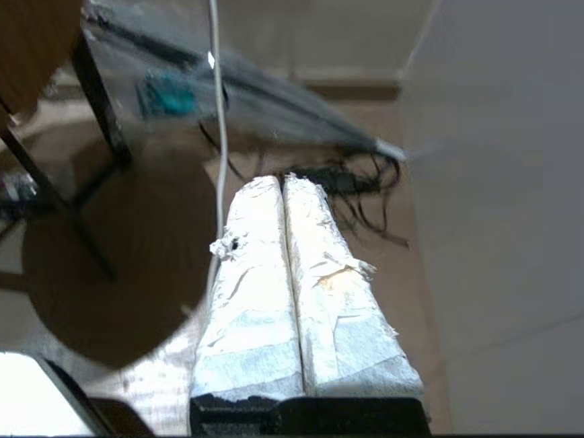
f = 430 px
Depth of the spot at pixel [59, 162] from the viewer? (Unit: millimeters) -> 776 mm
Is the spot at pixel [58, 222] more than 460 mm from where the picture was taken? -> Yes
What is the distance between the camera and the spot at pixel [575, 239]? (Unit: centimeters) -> 41.5 cm
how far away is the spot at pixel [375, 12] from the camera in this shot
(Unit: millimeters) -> 717 mm
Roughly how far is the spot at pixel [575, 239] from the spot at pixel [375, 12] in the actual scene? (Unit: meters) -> 0.479 m
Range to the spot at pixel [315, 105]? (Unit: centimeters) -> 80.0 cm
